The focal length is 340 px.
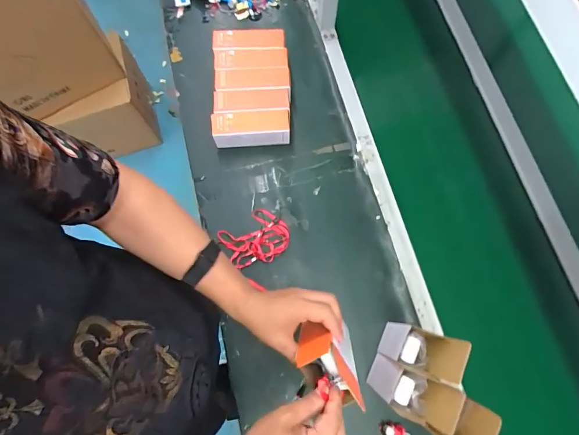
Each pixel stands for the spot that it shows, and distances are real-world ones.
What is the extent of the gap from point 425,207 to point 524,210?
25.5cm

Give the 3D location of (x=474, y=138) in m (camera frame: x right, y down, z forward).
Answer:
(0.498, -0.214, 0.924)

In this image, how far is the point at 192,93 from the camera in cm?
86.4

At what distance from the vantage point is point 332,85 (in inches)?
35.83

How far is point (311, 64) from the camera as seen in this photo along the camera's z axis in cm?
92.4

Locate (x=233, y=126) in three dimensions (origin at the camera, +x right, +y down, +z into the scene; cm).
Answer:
(-12.7, -20.8, 78.5)

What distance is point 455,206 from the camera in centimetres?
102.2

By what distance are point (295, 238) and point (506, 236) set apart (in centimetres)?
64.8

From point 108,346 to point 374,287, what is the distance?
1.803 ft

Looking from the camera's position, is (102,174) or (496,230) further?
(496,230)

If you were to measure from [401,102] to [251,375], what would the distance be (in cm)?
78.5

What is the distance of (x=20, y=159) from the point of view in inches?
10.92

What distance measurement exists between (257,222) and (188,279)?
0.337 metres

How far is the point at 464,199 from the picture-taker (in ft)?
3.280

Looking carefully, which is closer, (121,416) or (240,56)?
(121,416)

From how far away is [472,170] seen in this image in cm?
94.8

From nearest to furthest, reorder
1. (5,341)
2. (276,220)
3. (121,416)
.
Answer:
(5,341), (121,416), (276,220)

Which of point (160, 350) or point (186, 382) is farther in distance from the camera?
point (186, 382)

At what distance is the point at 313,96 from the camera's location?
0.883 meters

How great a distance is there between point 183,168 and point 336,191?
4.049 ft

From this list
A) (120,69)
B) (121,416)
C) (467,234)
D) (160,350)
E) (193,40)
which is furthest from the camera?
(120,69)

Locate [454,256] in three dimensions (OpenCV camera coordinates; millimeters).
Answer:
(529, 124, 1101)

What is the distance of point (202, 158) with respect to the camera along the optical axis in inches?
32.85
